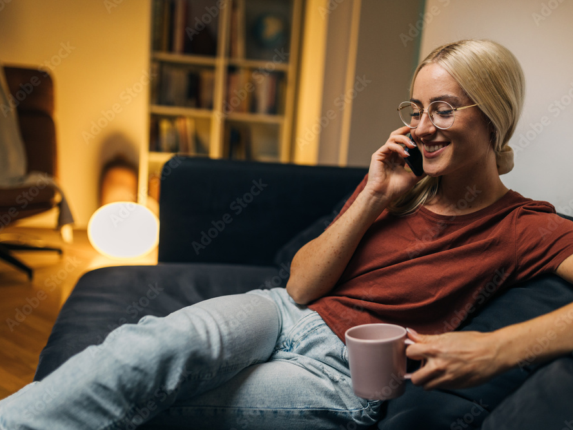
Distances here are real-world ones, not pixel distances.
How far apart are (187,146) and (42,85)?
931 mm

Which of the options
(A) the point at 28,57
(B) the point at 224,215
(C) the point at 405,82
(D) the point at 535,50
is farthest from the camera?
(A) the point at 28,57

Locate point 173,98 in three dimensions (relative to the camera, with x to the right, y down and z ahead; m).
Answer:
(-0.75, -0.77, 3.40)

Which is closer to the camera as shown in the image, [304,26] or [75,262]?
[75,262]

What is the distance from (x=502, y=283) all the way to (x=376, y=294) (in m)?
0.23

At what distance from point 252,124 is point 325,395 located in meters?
2.93

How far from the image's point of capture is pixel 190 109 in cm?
341

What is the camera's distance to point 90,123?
3529 mm

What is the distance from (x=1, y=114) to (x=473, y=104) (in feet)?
8.54

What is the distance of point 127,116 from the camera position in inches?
141

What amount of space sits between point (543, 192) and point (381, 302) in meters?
0.59

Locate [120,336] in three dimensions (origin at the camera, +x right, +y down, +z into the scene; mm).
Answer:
(-263, 192, 811)

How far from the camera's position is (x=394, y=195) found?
41.6 inches

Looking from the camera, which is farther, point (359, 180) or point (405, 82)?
point (405, 82)

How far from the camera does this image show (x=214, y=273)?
1.60 m

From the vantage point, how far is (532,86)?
1.34 meters

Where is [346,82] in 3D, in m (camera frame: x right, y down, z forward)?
(0.32, -0.71, 2.75)

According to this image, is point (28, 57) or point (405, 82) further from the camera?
point (28, 57)

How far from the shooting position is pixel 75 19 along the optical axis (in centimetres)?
339

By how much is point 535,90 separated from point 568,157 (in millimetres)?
224

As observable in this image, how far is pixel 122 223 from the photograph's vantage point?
2717 millimetres

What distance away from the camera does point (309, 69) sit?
3.28m

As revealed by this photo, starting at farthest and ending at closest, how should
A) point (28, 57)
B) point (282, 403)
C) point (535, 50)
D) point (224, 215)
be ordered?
point (28, 57), point (224, 215), point (535, 50), point (282, 403)
